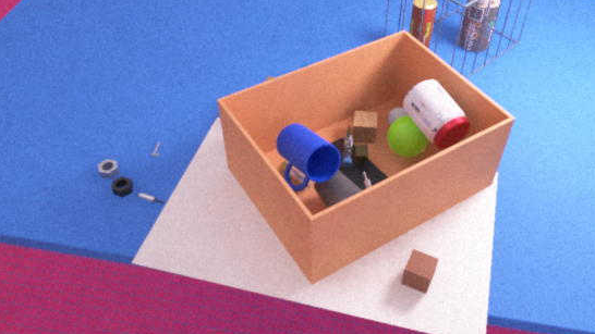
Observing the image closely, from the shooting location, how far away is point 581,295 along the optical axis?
896mm

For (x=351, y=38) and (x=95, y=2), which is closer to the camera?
(x=351, y=38)

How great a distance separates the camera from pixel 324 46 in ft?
4.47

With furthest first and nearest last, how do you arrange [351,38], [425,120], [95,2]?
[95,2], [351,38], [425,120]

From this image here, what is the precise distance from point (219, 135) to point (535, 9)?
2.989ft

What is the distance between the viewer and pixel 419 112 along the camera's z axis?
100.8cm

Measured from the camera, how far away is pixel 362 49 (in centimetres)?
107.4

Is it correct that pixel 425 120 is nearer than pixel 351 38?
Yes

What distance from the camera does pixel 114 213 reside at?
103.5 centimetres

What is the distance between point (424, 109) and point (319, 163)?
0.21 metres

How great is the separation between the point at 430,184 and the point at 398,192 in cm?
7.5

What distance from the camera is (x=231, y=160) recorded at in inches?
41.58

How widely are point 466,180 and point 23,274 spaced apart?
1.63 m

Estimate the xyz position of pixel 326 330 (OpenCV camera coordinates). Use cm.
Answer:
(9.3, 52.1, 184.1)

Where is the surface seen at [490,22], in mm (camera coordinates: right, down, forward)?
(441, -331, 1275)

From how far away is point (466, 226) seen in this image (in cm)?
99.4

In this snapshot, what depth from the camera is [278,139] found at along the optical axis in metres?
1.02

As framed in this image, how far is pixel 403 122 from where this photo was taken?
1.06 m

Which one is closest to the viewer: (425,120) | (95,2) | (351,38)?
(425,120)

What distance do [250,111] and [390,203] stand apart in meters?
0.31

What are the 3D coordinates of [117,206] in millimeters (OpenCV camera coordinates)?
(-316, 69, 1047)

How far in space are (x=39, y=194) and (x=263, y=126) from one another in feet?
1.36
